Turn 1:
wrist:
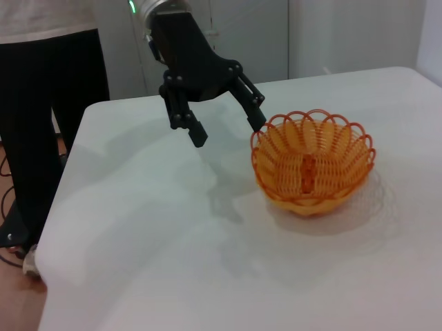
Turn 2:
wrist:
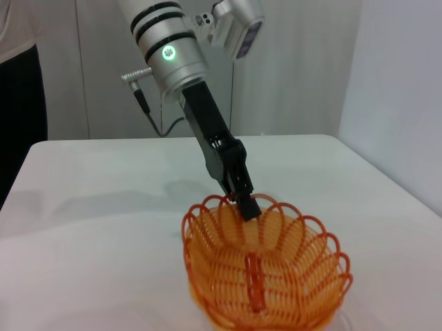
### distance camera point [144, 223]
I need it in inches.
~21.8 inches

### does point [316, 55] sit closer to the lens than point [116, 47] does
Yes

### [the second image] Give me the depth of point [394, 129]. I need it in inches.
~29.2 inches

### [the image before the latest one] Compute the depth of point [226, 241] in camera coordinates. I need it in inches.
~17.1 inches

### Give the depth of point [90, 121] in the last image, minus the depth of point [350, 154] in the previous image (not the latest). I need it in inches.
54.6 inches

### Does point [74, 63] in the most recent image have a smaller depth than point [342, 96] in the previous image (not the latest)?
No

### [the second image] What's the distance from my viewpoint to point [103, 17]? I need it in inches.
~66.7 inches

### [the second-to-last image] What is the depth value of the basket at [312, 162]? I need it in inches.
~20.9 inches

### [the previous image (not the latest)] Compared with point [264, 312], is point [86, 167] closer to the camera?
No

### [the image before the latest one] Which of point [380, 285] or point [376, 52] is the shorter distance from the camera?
Point [380, 285]

